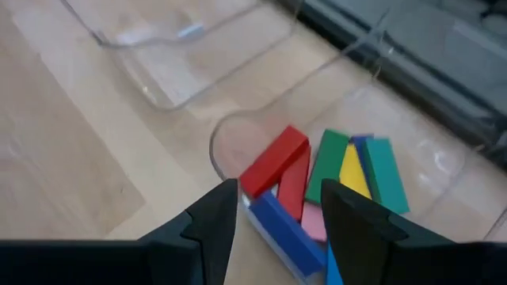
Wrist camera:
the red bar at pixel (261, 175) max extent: 8 centimeters.
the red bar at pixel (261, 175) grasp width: 3 centimeters.
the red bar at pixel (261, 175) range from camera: 24 centimeters.
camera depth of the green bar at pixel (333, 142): 25 centimeters.
